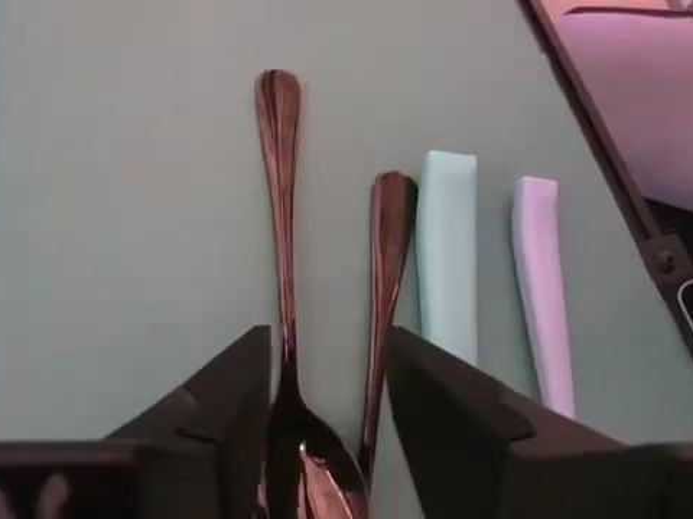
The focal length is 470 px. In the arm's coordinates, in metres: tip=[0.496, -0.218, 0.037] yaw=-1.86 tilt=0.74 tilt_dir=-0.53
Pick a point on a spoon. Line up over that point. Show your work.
Spoon: at (306, 449)
Going straight down, the gripper lands at: (298, 366)
Error right in the image ≈ 0.001 m
Error up in the image ≈ -0.024 m
Image right, in the arm's axes = (cos(yaw), sin(yaw)) = (cos(-1.86), sin(-1.86)) = (-0.285, -0.958)
Image up, in the arm's axes = (-sin(yaw), cos(yaw)) = (0.958, -0.285)
Move = error right · image right + error up · image up = 0.001 · (-0.285, -0.958) + (-0.024) · (0.958, -0.285) = (-0.023, 0.006) m
New position = tip + move = (0.496, -0.218) + (-0.023, 0.006) = (0.473, -0.212) m
Length of the move = √((-0.023)² + 0.006²) = 0.024 m
Lined up already (within 0.02 m)? 0.024 ≥ 0.02, so no
